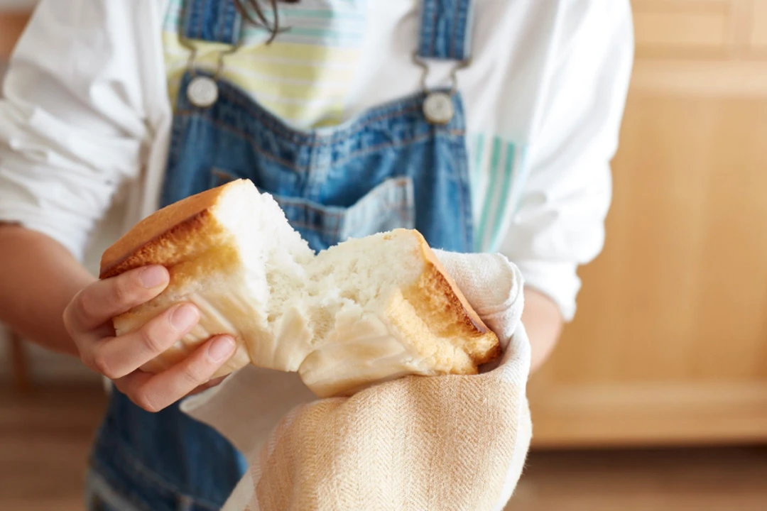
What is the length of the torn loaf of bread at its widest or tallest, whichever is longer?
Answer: 189 mm
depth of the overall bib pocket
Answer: 657 mm
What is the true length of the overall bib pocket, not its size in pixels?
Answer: 125 mm
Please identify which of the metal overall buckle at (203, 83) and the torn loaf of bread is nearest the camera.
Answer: the torn loaf of bread
